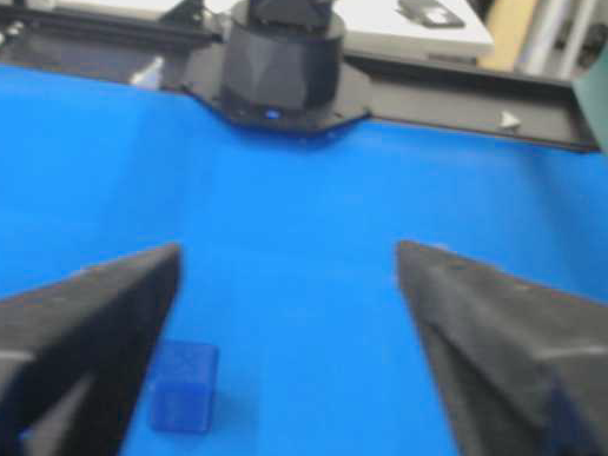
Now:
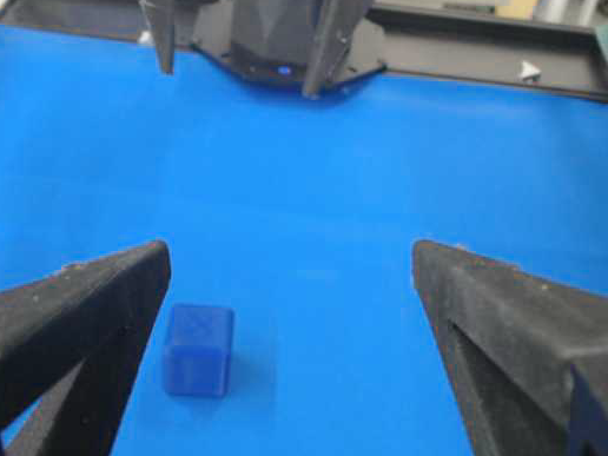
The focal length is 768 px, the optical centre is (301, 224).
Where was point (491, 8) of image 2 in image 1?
[474, 60]
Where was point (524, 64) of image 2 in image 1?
[505, 114]
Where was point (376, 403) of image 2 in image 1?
[356, 442]
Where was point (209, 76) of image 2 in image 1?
[199, 118]
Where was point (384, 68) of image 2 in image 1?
[369, 115]
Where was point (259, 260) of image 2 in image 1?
[244, 299]
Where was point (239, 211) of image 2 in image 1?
[226, 250]
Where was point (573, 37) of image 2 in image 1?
[552, 89]
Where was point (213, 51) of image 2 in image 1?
[204, 94]
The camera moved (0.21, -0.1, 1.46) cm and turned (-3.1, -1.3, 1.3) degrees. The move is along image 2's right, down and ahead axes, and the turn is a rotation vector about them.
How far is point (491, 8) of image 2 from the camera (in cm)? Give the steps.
In image 1: (474, 60)
Lens distortion: small
With the camera's turn undone = (474, 60) rotated by (3.1, 1.3, -1.3) degrees = (491, 11)
Parallax in y = 11 − 8 = 3 px, too small to triangulate
Estimated depth ≈ 111.1 cm
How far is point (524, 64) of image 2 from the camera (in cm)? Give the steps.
In image 1: (505, 114)
Lens distortion: small
With the camera's turn undone = (505, 114) rotated by (3.1, 1.3, -1.3) degrees = (523, 65)
Parallax in x = 523 − 524 = -1 px, too small to triangulate
Estimated depth ≈ 81.4 cm
